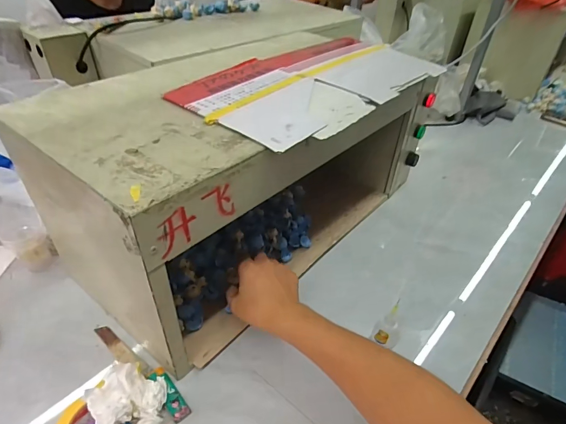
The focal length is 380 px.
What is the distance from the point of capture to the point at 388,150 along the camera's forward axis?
0.759m

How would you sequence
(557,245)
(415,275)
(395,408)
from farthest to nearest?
1. (557,245)
2. (415,275)
3. (395,408)

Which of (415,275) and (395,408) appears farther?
(415,275)

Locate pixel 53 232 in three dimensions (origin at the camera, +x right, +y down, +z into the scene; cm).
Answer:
(-33.9, 3.3, 57.3)

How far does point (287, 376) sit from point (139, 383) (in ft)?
0.602

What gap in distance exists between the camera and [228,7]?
2.934ft

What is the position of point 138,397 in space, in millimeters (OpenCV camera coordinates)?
(-170, 221, 435)

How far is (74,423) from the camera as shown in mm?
435

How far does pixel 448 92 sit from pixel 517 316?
0.907m

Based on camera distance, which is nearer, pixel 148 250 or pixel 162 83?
pixel 148 250

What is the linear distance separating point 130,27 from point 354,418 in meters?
0.763

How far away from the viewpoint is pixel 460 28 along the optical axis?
51.07 inches

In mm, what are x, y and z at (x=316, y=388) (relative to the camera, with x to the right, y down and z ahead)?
(44, 229, 466)

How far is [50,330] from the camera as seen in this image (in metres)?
0.559

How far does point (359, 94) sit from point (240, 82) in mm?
168

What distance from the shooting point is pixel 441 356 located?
0.548m

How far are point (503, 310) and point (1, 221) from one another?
84.0cm

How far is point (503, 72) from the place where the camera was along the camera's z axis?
1270 mm

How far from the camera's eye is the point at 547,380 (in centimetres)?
124.3

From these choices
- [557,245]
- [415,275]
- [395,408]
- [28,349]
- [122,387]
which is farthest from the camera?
[557,245]

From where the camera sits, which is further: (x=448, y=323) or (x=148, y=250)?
(x=448, y=323)

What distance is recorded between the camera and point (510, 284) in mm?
631

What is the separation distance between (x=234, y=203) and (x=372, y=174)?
0.434 m
